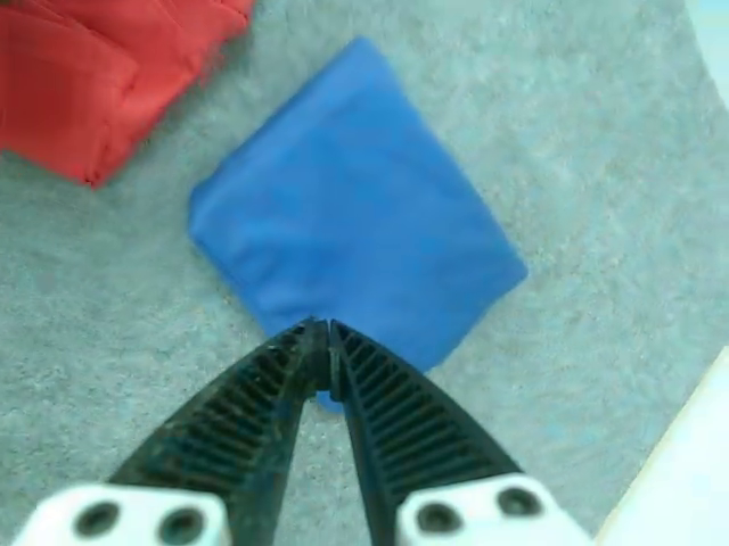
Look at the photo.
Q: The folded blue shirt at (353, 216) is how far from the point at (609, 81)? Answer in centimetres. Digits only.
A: 22.3
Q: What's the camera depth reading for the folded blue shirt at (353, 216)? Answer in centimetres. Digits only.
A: 27.8
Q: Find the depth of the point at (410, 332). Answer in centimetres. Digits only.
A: 30.5
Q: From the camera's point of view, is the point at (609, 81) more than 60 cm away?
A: no
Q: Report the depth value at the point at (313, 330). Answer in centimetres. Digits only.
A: 13.1
